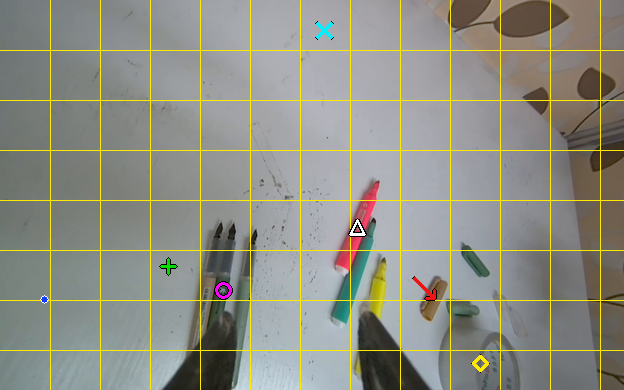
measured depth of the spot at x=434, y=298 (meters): 0.335
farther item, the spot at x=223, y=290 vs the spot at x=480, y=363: spot at x=480, y=363
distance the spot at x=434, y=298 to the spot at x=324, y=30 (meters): 0.366
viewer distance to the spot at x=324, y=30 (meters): 0.329
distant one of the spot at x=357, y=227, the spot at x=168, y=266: spot at x=357, y=227
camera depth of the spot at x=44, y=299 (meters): 0.158
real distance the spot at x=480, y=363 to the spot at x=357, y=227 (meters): 0.205
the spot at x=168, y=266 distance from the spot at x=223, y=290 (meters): 0.048
